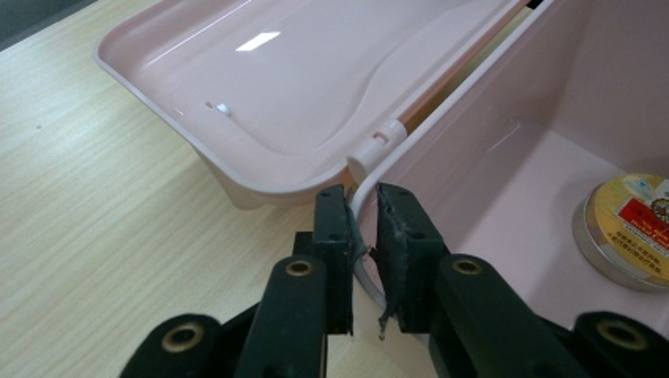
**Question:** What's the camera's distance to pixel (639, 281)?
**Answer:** around 19.2cm

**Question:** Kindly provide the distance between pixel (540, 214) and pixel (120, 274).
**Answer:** around 27.8cm

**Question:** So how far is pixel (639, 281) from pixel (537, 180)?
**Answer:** around 8.1cm

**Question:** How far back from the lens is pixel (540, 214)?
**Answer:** around 22.9cm

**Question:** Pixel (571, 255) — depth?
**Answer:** around 21.6cm

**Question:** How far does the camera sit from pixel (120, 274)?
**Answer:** around 21.8cm

